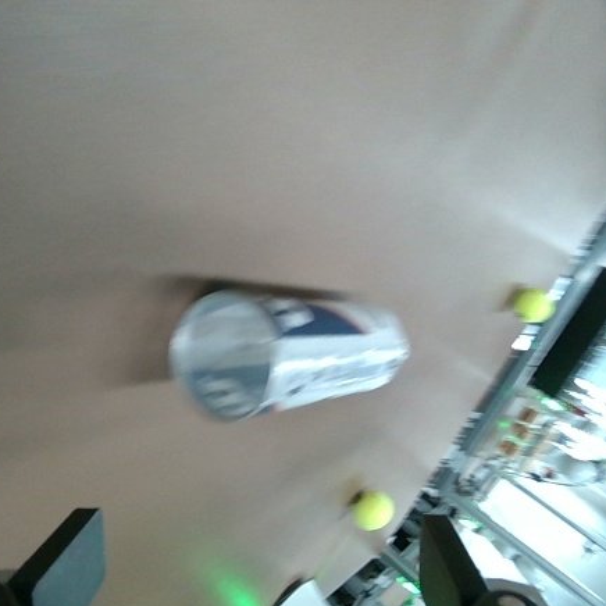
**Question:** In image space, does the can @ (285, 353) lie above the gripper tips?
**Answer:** Yes

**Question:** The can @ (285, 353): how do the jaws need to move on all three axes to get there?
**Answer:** Right 0.4 centimetres, up 4.2 centimetres and forward 14.1 centimetres

